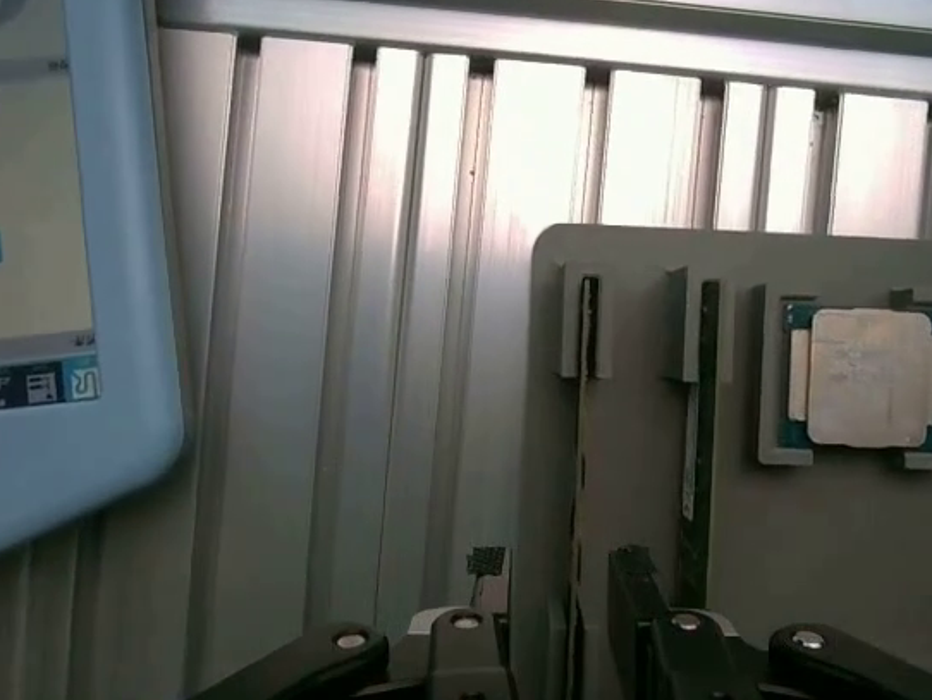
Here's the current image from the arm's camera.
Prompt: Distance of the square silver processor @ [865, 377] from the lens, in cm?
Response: Roughly 21.1 cm from the viewpoint.

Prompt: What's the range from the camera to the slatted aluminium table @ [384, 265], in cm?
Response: It's about 22.9 cm away.

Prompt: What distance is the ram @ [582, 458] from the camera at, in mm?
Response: The camera is 217 mm from the ram @ [582, 458].

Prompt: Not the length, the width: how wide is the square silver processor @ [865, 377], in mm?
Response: 39 mm or so.

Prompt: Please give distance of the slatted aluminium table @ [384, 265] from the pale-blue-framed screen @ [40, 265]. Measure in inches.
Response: roughly 3.9 in

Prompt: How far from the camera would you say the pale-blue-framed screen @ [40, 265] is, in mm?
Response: The camera is 195 mm from the pale-blue-framed screen @ [40, 265].

